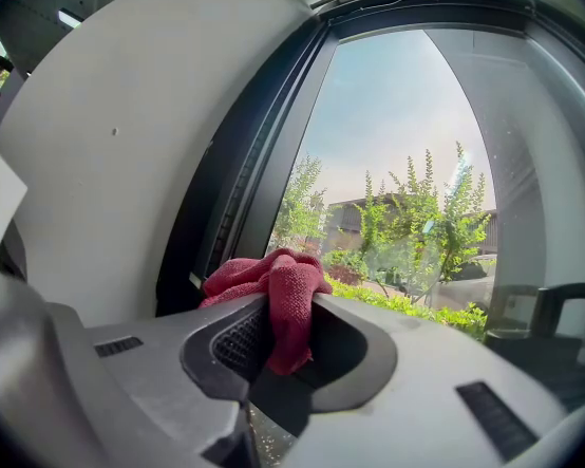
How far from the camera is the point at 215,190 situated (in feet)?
0.626

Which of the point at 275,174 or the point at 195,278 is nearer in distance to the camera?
the point at 195,278

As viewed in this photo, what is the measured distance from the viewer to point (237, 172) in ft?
0.582

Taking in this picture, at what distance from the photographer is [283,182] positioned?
24.4cm

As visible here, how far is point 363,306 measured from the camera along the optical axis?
0.262ft

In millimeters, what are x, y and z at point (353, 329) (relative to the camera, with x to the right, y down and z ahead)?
(26, 42, 62)

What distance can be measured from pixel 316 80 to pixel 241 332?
1.420ft

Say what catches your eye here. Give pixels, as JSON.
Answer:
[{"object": "curved black handle", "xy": [558, 300]}]

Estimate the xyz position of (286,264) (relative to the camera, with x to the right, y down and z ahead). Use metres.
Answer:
(-0.004, 0.020, 0.101)

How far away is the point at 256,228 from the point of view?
0.708 ft

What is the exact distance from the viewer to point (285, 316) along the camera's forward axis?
0.264 feet

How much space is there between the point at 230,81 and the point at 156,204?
20.4cm

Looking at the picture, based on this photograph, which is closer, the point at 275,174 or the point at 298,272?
the point at 298,272

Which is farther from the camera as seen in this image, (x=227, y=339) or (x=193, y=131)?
(x=193, y=131)

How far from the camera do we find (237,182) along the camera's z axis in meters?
0.176

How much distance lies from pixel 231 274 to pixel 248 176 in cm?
12.1

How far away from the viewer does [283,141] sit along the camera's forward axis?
0.223 meters

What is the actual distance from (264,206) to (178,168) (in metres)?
0.121
